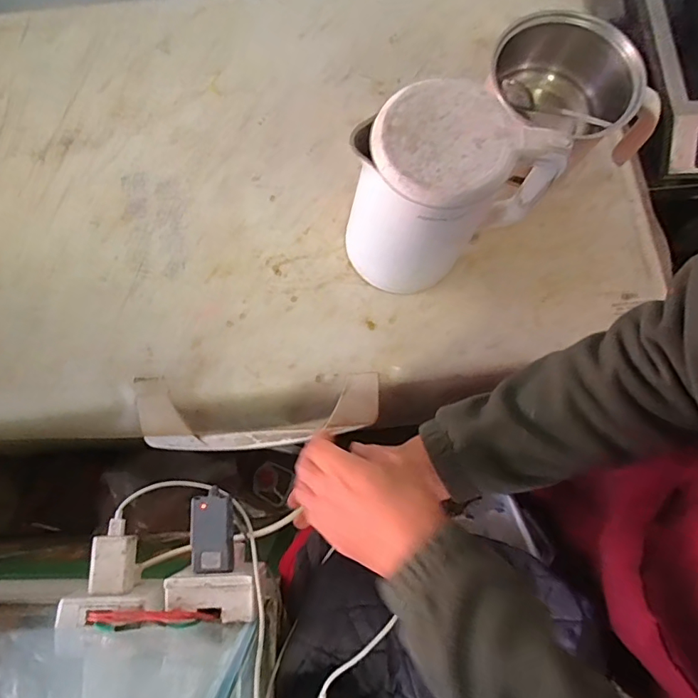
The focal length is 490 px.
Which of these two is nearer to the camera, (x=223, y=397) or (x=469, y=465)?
(x=469, y=465)

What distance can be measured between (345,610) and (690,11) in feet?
3.544

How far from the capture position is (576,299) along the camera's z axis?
68.4 cm

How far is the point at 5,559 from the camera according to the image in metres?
0.703

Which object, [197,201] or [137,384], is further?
[197,201]

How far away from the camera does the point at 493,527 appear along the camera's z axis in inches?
31.15

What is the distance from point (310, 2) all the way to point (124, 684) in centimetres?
90.5

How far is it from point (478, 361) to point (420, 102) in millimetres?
323

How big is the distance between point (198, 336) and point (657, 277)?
61.5cm

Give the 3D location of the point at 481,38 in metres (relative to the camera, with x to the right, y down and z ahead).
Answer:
(0.194, -0.468, 0.754)

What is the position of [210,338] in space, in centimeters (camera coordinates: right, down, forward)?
(-18.3, -1.5, 61.8)

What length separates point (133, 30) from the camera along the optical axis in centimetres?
70.3

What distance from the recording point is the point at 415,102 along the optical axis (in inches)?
18.05

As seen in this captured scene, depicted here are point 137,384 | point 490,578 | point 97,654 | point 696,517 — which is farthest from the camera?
point 137,384

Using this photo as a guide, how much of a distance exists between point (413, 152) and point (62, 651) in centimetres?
57.0

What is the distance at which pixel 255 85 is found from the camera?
0.706 meters

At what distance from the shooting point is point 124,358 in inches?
23.59

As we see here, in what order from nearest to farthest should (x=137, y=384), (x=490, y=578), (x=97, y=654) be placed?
1. (x=490, y=578)
2. (x=97, y=654)
3. (x=137, y=384)

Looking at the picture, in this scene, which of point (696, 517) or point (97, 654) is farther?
point (97, 654)

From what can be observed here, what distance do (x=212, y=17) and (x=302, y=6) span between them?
13.7 cm

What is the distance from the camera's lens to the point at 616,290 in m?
0.690

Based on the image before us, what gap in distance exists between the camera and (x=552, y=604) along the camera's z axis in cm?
53.6

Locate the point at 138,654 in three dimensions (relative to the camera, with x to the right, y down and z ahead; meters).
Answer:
(-0.213, 0.306, 0.468)
